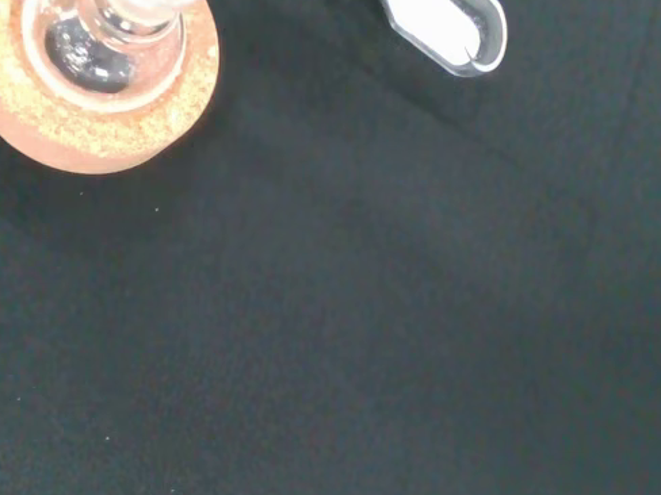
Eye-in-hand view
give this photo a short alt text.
mostly empty dark surface with two items cut off at the top
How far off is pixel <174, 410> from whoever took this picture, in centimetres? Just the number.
29
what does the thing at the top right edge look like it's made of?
it looks like clear plastic or glass with something white in or under it.
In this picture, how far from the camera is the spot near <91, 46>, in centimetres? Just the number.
26
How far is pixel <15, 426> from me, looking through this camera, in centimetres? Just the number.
27
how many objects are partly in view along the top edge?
there are two.
